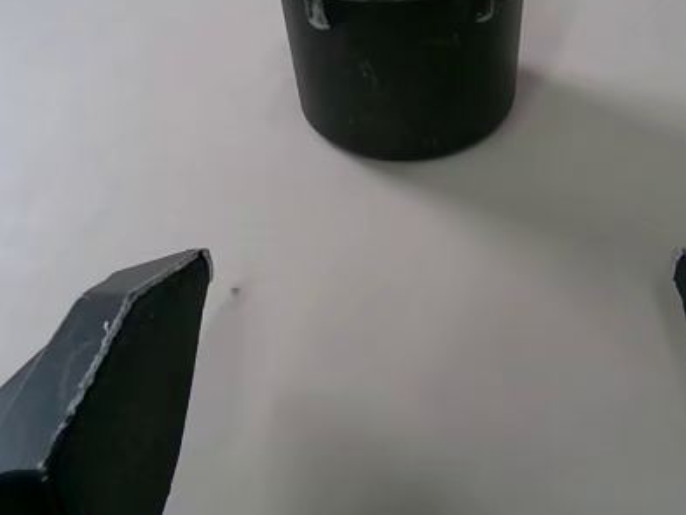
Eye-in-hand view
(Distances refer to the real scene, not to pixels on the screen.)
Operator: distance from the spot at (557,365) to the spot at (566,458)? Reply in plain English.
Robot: The distance is about 0.015 metres.
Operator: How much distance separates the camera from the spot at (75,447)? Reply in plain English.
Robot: It's about 0.064 metres away.
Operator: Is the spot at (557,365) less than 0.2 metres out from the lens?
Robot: yes
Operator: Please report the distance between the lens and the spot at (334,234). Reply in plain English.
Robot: Estimated at 0.132 metres.
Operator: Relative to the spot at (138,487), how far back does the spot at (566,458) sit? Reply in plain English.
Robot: Looks like 0.021 metres.
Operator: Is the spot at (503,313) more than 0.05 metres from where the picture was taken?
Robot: yes
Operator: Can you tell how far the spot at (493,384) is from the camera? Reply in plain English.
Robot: The spot at (493,384) sits about 0.106 metres away.
